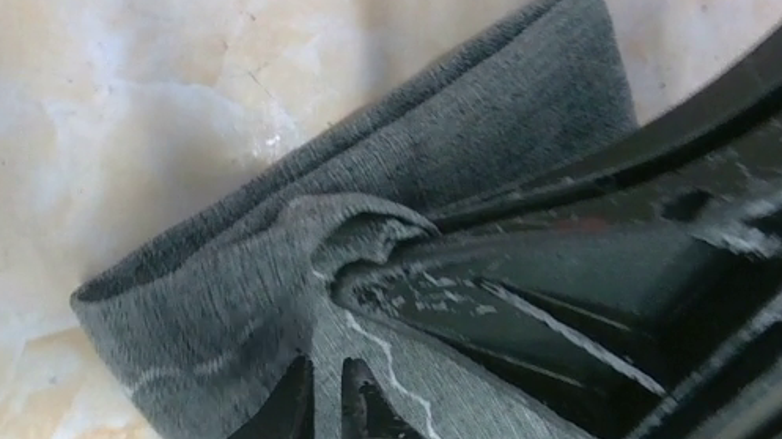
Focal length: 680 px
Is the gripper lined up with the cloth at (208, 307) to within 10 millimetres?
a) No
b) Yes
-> a
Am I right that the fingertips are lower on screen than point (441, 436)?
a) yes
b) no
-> b
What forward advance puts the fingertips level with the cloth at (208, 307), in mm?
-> 19 millimetres
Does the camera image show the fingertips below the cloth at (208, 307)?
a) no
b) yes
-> b
